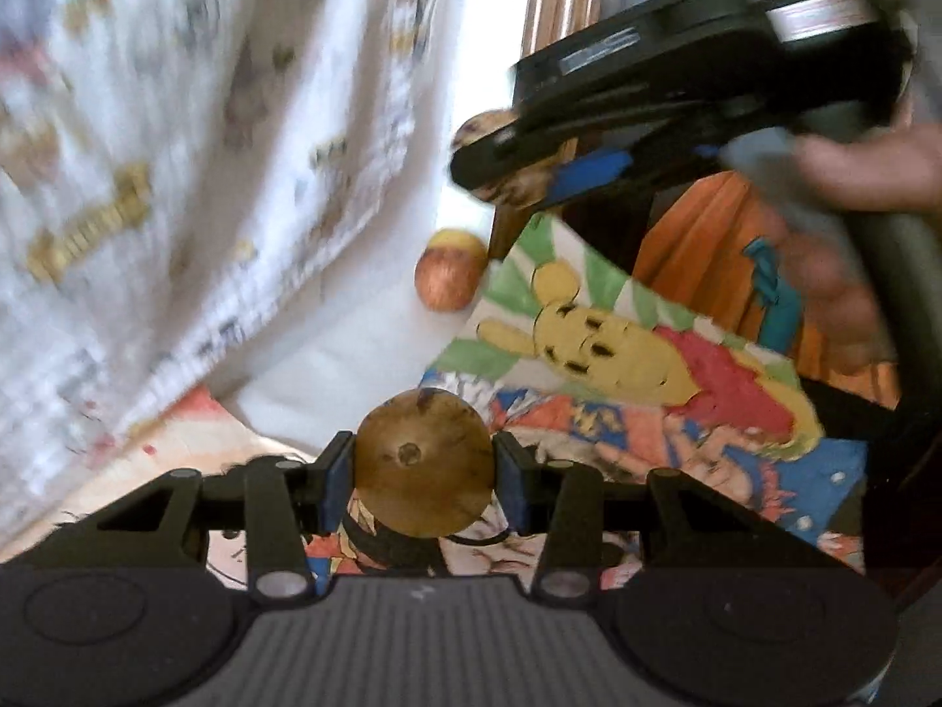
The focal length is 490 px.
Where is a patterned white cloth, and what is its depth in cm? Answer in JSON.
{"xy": [157, 83], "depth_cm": 16.4}
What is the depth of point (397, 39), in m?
0.32
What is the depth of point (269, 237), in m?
0.28
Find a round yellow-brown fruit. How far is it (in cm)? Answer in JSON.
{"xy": [425, 472], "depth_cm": 12.9}
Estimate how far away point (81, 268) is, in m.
0.17
